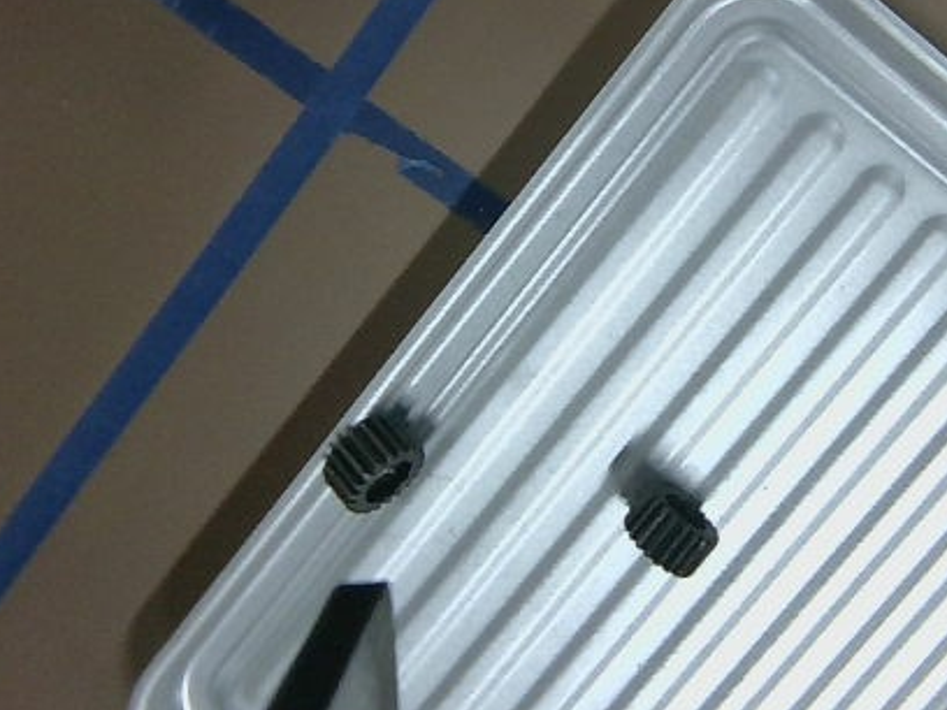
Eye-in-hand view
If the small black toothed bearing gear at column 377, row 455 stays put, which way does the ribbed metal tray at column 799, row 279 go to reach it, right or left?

Left.

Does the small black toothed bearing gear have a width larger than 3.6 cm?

No.

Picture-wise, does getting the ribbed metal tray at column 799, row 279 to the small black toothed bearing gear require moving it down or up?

Down.

